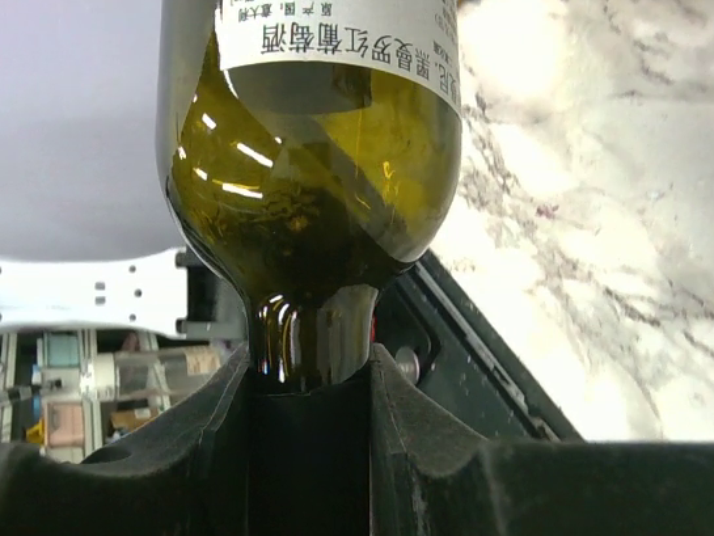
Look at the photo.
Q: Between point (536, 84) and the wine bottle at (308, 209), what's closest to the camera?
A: The wine bottle at (308, 209) is nearer.
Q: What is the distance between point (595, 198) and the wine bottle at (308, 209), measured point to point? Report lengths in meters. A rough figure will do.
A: My estimate is 0.21m.
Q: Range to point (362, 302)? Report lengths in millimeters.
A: About 114mm from the camera.
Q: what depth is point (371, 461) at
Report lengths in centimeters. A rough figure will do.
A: It's about 11cm away.
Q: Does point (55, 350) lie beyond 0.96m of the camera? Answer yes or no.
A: yes
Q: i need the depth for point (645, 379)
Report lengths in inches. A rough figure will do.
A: 9in or so.
